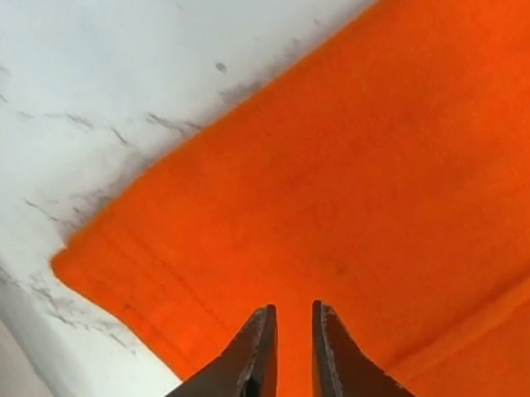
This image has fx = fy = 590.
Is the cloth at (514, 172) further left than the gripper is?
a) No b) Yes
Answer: a) No
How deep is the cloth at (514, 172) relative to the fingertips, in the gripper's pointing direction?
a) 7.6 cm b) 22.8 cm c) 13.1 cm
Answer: a) 7.6 cm
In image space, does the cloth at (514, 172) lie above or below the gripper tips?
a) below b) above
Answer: b) above
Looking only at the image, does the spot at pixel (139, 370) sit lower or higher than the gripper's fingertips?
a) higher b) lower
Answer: b) lower
